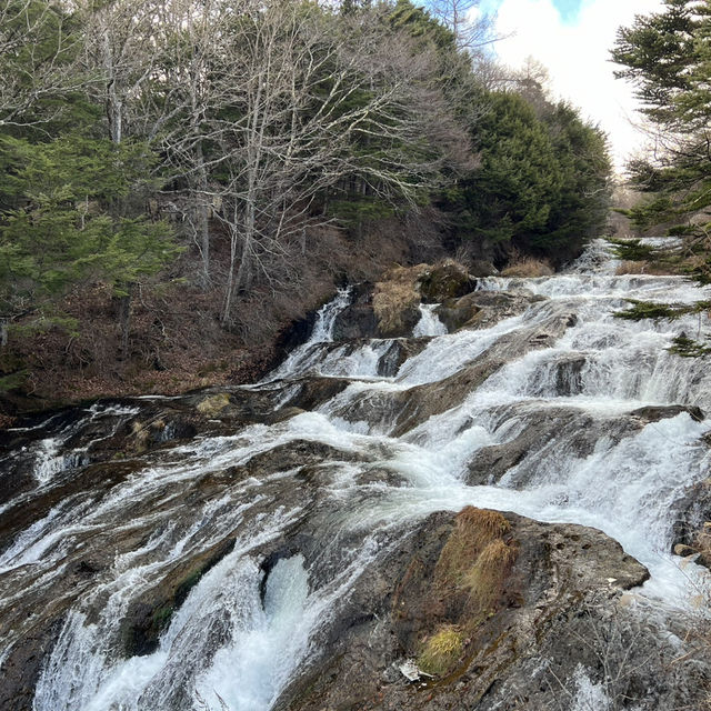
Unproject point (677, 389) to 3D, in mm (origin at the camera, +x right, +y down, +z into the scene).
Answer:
(4738, 499, 8172)

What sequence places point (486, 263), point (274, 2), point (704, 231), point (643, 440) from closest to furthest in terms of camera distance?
point (704, 231) < point (643, 440) < point (274, 2) < point (486, 263)

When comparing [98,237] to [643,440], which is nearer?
[643,440]

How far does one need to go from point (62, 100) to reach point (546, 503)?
43.8 feet

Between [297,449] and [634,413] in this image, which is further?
[297,449]

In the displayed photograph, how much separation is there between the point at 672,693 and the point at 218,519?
4886 millimetres

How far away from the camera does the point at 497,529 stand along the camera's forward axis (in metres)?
4.90

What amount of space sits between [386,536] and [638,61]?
16585 millimetres

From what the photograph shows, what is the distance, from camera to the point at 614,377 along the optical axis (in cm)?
894

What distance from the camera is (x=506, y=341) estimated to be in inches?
466

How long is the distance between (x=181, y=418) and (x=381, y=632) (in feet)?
25.5

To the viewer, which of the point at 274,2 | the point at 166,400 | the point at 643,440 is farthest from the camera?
the point at 274,2

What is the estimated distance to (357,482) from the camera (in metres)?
7.07

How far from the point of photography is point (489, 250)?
25219mm

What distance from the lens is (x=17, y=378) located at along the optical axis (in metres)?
11.8

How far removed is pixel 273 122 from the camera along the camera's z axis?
18031mm

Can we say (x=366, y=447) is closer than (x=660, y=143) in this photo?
No

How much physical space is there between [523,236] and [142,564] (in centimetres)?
2383

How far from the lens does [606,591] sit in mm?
3969

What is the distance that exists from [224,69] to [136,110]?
128 inches

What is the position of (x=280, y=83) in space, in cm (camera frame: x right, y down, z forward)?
(-220, -798, 1630)

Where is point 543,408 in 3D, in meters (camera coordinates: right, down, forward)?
(2.76, 0.77, 8.12)

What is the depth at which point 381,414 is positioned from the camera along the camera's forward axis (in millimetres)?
10562
